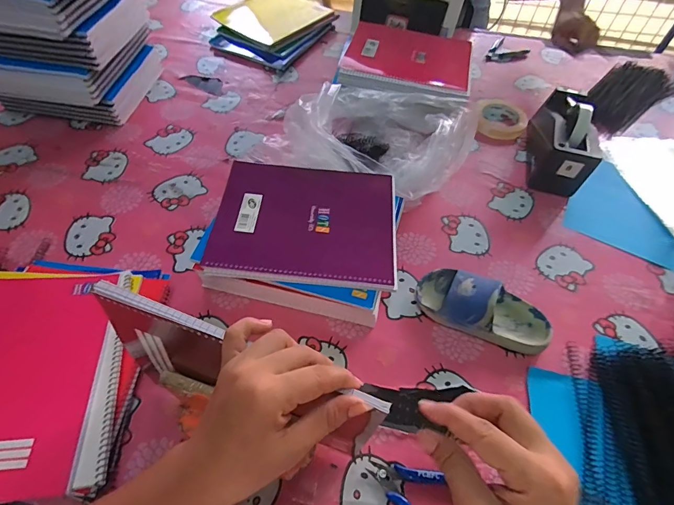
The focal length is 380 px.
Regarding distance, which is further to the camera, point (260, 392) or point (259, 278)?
point (259, 278)

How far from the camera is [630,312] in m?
0.575

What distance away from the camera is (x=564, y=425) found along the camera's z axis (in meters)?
0.467

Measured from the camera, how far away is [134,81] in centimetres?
74.0

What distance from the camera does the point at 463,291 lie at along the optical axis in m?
0.516

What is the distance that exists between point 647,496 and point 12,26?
1202 mm

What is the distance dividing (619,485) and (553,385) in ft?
0.371

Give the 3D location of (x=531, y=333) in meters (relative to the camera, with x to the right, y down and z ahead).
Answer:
(0.257, 0.108, 0.521)

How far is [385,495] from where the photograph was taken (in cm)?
40.8

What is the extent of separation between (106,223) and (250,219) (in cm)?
25.1

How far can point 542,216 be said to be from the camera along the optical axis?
26.45 inches

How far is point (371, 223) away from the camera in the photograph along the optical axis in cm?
54.1

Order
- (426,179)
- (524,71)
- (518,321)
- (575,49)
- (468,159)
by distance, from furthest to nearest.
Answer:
(524,71), (575,49), (468,159), (426,179), (518,321)

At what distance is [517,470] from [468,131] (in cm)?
56.4

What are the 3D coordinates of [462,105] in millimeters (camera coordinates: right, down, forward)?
(221, -262, 688)

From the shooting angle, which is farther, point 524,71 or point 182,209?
point 524,71

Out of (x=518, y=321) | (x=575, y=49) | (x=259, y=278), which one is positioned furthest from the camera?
(x=575, y=49)

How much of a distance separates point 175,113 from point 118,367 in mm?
541

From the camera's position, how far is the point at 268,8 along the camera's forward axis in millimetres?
1016

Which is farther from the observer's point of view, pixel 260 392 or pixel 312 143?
pixel 312 143

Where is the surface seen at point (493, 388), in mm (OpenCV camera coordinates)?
(193, 169, 483)

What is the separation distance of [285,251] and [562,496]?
1.207ft

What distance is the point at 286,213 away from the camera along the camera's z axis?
53.6 centimetres
